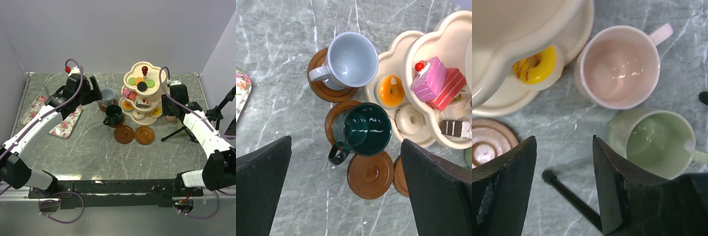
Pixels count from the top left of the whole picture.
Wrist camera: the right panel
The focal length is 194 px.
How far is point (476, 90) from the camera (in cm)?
13.9
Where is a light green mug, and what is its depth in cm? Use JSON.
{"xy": [658, 142], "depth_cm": 29.6}
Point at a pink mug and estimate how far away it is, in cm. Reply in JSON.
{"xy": [619, 66], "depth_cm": 29.0}
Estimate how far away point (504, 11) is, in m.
0.136
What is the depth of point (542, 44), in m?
0.137
